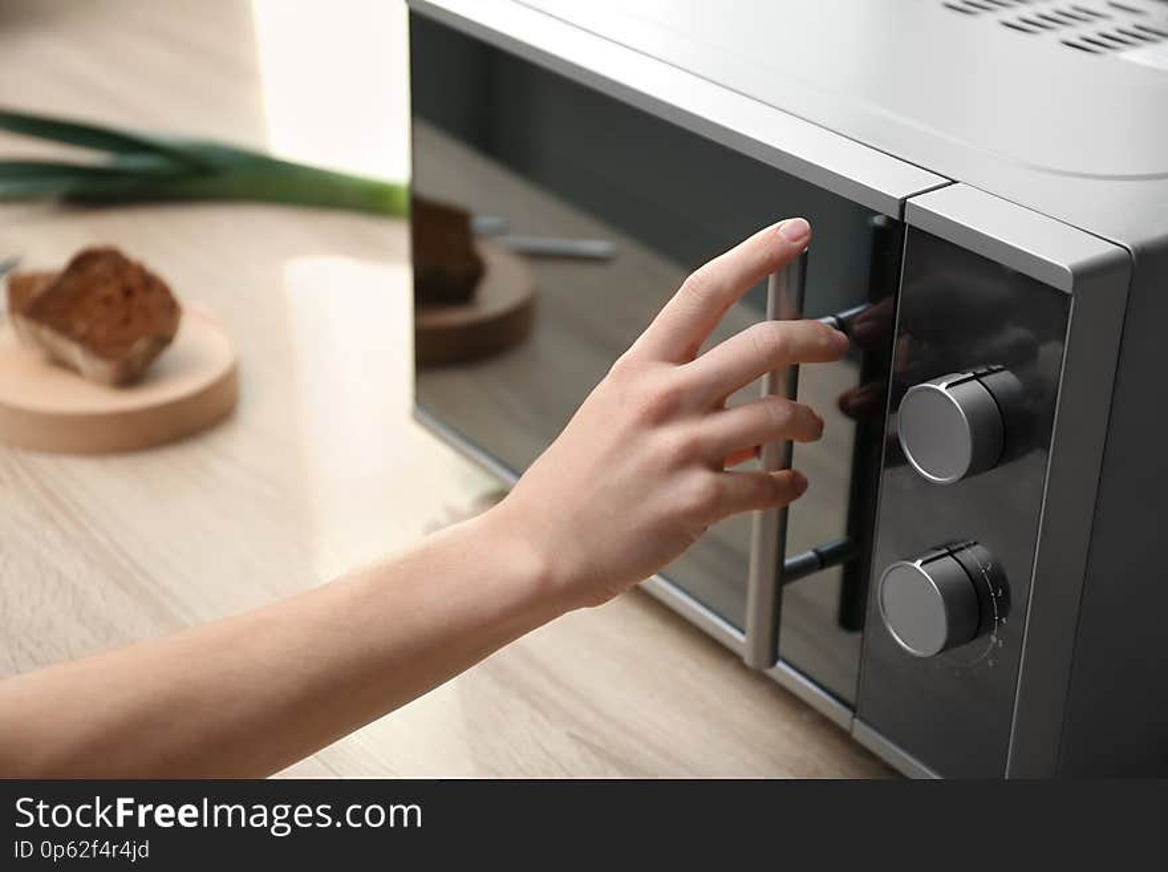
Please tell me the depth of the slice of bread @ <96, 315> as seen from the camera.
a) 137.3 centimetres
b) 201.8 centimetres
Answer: a
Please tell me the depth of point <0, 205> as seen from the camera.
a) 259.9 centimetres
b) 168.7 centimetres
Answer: b
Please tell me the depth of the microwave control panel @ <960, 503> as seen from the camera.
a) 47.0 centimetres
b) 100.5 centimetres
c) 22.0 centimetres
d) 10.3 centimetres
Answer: b
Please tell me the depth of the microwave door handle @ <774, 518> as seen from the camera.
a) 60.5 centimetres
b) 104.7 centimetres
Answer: b
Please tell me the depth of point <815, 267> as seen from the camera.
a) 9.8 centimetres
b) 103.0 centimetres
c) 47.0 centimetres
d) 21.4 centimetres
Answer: b
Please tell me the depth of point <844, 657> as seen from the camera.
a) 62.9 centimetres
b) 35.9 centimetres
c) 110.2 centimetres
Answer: c
